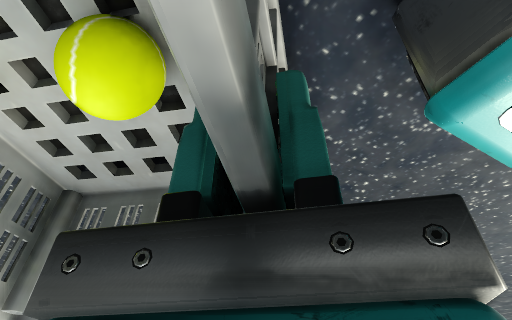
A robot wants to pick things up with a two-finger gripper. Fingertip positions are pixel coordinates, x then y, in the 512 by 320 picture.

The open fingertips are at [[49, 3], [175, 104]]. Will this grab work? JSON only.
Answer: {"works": true}

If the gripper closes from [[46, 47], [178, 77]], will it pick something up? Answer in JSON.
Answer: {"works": true}

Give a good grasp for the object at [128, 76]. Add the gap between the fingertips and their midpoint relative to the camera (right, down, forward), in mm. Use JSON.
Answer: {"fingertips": [[49, 16], [166, 105]], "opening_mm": 81, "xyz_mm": [-90, -60, 195]}

